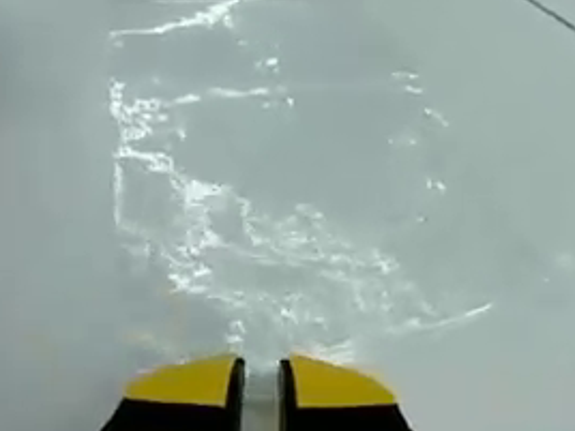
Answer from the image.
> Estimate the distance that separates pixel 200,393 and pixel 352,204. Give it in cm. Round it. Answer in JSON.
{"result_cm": 11}
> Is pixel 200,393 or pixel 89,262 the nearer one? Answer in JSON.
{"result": "pixel 200,393"}
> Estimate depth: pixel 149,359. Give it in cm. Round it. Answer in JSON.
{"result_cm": 13}
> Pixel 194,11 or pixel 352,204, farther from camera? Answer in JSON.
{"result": "pixel 194,11"}
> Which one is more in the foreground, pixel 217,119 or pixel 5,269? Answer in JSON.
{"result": "pixel 5,269"}
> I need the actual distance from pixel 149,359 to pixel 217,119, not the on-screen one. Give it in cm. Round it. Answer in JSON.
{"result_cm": 11}
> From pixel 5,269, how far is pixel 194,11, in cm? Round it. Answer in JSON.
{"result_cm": 19}
